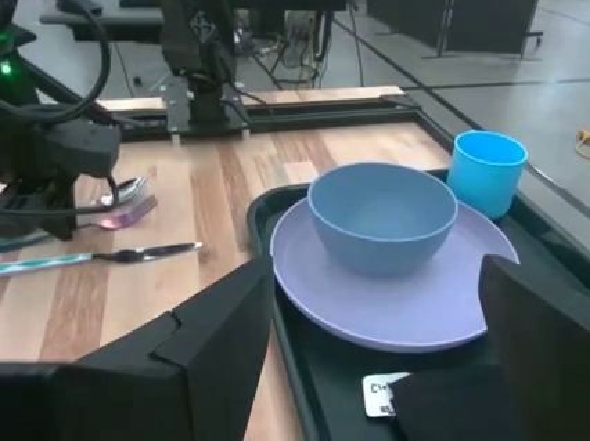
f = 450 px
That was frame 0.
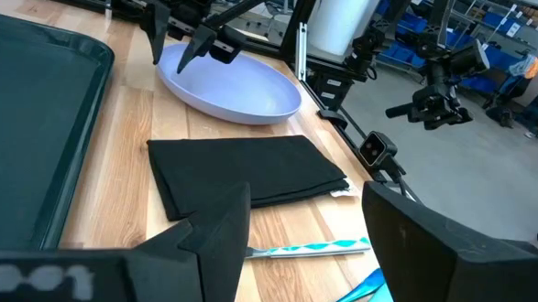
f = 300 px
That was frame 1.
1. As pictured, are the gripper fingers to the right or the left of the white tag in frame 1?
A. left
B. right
A. left
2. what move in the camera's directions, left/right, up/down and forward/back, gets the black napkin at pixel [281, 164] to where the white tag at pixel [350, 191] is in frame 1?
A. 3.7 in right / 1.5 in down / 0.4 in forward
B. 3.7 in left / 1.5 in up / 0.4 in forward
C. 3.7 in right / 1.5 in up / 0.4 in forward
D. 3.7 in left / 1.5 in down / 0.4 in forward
A. 3.7 in right / 1.5 in down / 0.4 in forward
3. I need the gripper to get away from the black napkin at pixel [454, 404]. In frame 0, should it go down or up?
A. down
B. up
B. up
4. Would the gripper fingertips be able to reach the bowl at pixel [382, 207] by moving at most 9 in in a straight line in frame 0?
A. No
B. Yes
A. No
